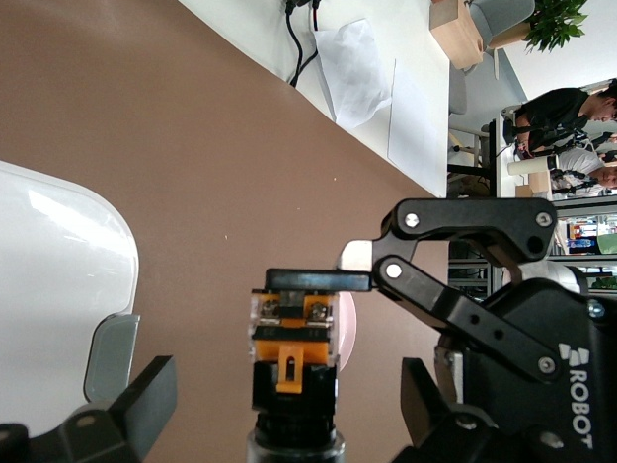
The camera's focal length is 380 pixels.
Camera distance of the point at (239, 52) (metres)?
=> 0.581
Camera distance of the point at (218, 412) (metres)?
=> 0.512
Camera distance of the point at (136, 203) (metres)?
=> 0.446
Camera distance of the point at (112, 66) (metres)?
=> 0.434
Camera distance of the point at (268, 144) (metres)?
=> 0.616
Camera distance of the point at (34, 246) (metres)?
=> 0.241
